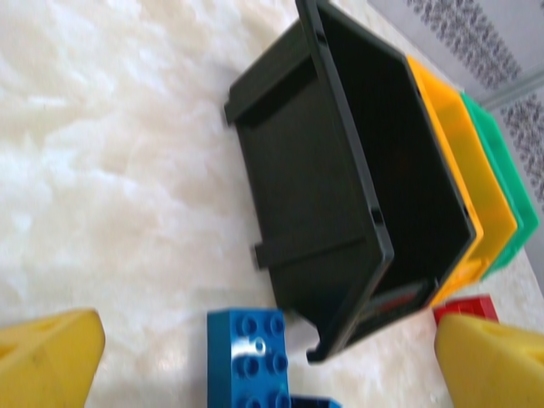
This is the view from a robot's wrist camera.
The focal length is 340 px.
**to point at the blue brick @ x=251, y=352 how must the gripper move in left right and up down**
0.008 meters to the left, then 0.049 meters down

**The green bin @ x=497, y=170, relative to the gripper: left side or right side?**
right

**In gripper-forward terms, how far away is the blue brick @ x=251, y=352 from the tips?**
0.034 meters

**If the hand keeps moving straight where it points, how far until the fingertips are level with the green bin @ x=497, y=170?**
0.224 meters

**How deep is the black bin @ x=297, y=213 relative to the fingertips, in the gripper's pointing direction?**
0.084 meters

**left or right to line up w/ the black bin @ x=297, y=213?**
right

